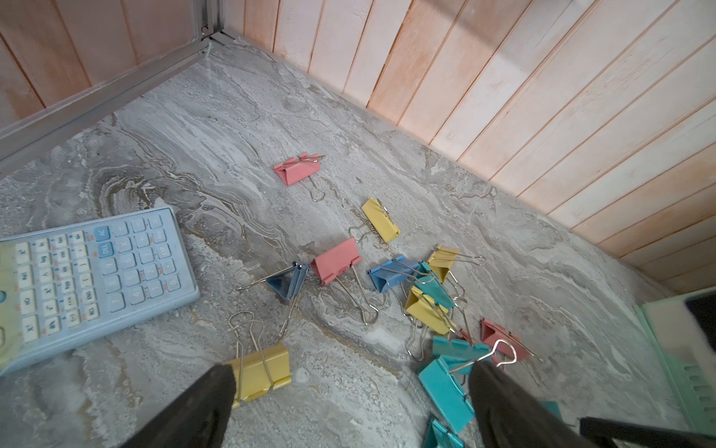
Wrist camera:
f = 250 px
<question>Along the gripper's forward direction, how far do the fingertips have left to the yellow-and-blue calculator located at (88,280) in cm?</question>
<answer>6.9 cm.</answer>
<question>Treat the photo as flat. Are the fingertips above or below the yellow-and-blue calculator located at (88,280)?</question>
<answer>Below.</answer>
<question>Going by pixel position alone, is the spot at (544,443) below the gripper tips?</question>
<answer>Yes.</answer>
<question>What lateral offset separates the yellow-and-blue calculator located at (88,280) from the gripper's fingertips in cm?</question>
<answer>17.1 cm left.</answer>
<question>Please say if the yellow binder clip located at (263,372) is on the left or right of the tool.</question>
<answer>Left.</answer>
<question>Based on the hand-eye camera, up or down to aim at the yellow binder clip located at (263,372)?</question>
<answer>Down.</answer>
